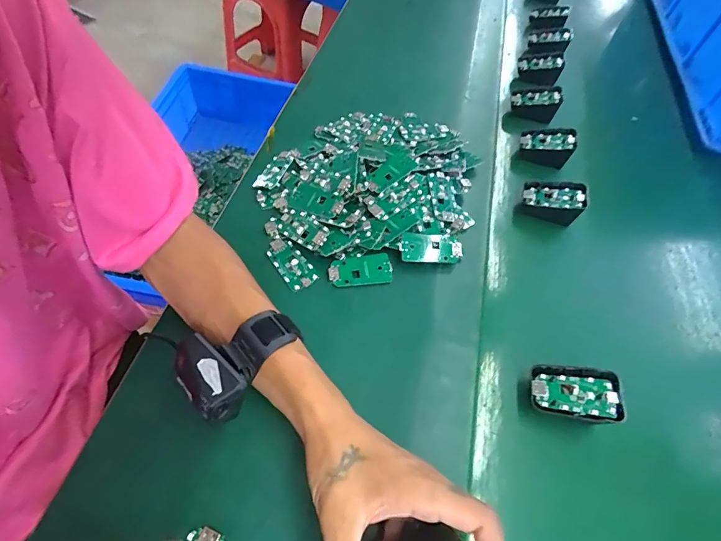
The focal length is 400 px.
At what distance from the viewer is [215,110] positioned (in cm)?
108.8

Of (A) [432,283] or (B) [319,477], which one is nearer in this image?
(B) [319,477]

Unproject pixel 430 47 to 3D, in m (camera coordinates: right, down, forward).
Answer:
(0.180, -0.574, 1.018)

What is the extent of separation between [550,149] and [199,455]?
1.708ft

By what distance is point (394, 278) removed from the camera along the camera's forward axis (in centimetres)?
40.5

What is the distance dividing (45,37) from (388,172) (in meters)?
0.308

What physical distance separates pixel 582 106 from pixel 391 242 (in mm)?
624

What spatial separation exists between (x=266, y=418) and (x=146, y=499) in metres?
0.100

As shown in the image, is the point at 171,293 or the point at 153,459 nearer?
the point at 153,459

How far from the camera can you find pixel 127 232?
0.996 ft

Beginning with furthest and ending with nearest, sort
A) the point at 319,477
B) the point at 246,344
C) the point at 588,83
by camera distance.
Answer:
the point at 588,83
the point at 246,344
the point at 319,477

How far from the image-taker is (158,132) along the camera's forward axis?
0.325 meters

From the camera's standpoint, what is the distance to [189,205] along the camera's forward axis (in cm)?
34.0

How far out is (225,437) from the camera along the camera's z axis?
12.52 inches

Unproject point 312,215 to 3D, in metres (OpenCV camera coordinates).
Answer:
(-0.051, -0.059, 0.422)

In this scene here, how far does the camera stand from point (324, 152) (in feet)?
1.622

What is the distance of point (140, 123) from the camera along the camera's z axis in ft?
1.005

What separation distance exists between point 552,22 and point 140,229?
801mm

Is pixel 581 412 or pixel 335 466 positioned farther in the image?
pixel 581 412

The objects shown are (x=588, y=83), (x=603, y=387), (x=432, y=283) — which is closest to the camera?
(x=603, y=387)

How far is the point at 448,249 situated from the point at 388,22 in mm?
997

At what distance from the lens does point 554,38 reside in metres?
0.680

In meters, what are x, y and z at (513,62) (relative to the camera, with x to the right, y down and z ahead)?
(0.250, -0.340, 0.647)
